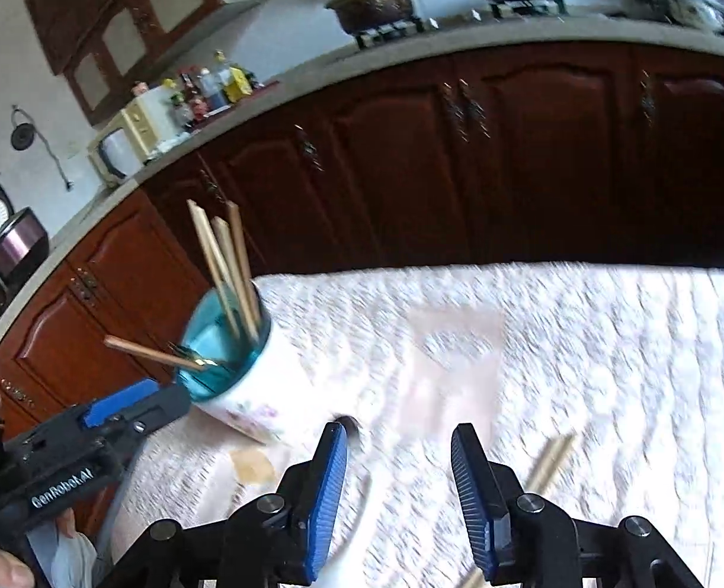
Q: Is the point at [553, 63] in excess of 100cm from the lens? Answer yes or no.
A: no
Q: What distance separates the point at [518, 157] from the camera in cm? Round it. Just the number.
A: 77
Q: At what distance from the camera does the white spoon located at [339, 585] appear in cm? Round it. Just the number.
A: 22
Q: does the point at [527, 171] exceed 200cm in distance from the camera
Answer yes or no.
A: no
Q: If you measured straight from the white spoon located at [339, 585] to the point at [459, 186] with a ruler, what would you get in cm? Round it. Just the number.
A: 88
